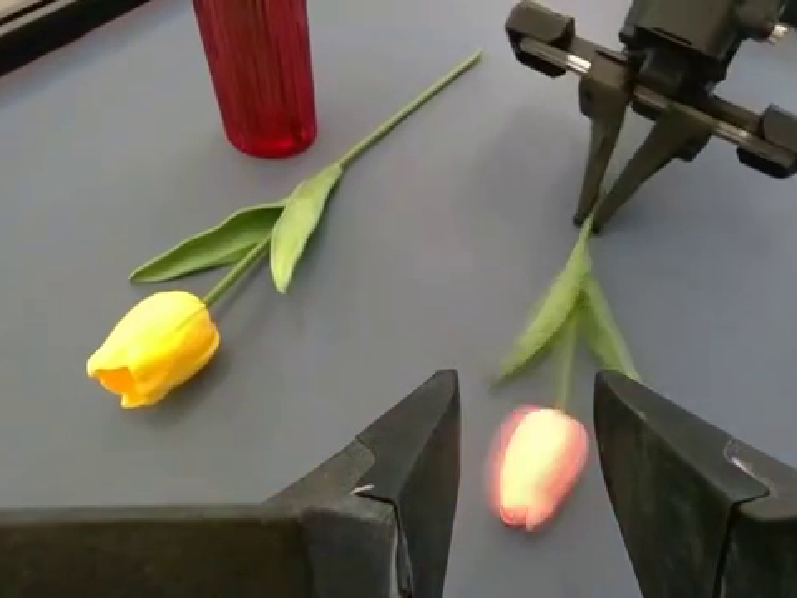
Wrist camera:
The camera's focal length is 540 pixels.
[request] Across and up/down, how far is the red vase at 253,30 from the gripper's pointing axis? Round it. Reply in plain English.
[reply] Aligning the claw with the red vase at 253,30 in the gripper's own frame takes 12 centimetres left and 9 centimetres up.
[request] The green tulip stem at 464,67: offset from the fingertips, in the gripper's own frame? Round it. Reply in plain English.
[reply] Move the gripper 2 centimetres left, 8 centimetres up and 33 centimetres forward.
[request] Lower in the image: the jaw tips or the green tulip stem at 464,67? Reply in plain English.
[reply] In the image, the jaw tips appear lower than the green tulip stem at 464,67.
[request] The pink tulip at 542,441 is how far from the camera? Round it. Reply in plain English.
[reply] Looks like 22 centimetres.
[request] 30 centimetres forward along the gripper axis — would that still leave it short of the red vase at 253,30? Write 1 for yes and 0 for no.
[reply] 0
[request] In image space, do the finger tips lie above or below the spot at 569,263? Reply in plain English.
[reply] In the photo, the finger tips are below the spot at 569,263.
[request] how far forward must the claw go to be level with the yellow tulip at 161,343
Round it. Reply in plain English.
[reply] Roughly 9 centimetres ahead of the tips.
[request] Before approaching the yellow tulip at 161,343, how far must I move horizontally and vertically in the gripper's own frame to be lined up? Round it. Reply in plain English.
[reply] The in-plane displacement from the gripper axis to the yellow tulip at 161,343 amounts to 13 centimetres left and 3 centimetres down.
